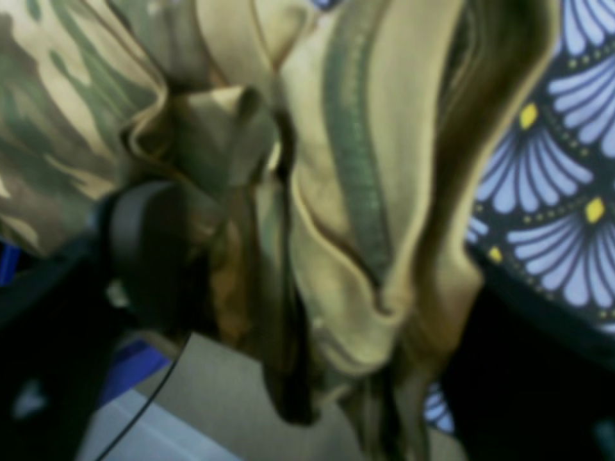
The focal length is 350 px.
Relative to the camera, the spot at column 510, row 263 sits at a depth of 4.3 inches.
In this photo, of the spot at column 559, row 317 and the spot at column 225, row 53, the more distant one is the spot at column 225, row 53.
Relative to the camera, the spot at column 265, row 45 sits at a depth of 3.9 inches.
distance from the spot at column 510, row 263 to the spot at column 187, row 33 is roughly 4.6 inches
